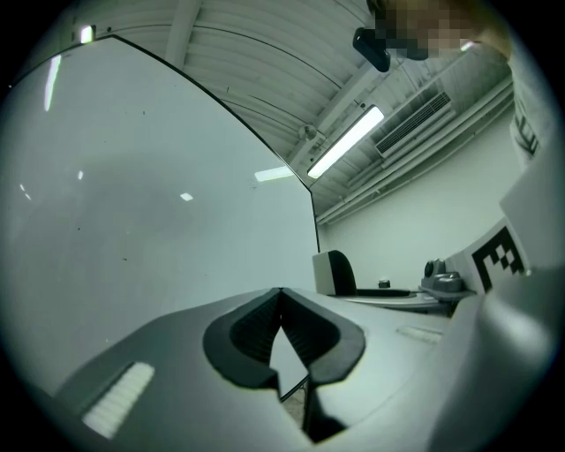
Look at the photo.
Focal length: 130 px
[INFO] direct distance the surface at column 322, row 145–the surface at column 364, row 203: 1321 mm.
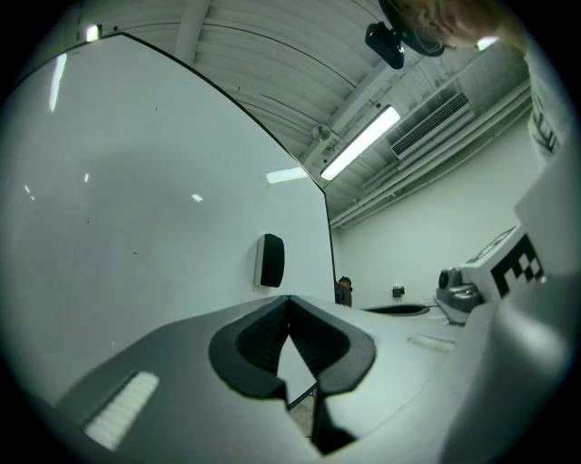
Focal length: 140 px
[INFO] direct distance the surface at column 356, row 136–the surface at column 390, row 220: 1485 mm.
